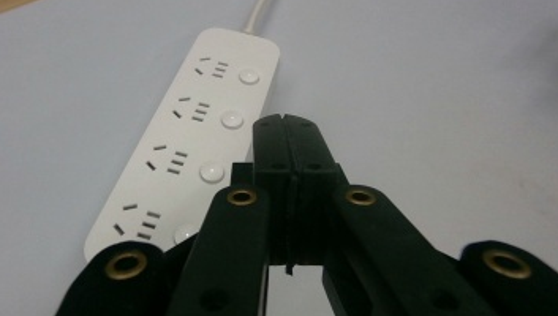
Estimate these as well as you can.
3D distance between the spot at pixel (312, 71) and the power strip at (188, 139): 14.6 cm
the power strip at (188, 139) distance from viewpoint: 22.1 cm
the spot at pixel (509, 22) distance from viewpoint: 39.5 cm
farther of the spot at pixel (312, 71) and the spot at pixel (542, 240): The spot at pixel (312, 71)
